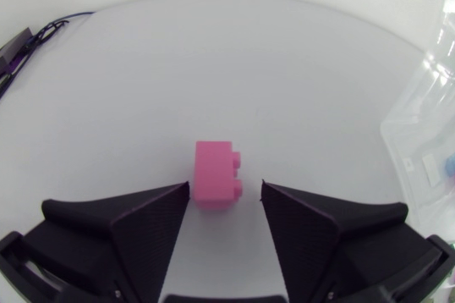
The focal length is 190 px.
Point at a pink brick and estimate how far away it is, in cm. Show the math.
Pixel: (217, 175)
Edges: (216, 141), (216, 209)
Span in the image = 209 - 141 = 68 px
True span ≈ 3.5 cm
Distance = focal length * true span / span in the image = 190 * 3.5 / 68 = 9.8 cm
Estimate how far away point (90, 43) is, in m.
0.21
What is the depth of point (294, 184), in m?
0.12
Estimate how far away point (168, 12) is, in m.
0.25
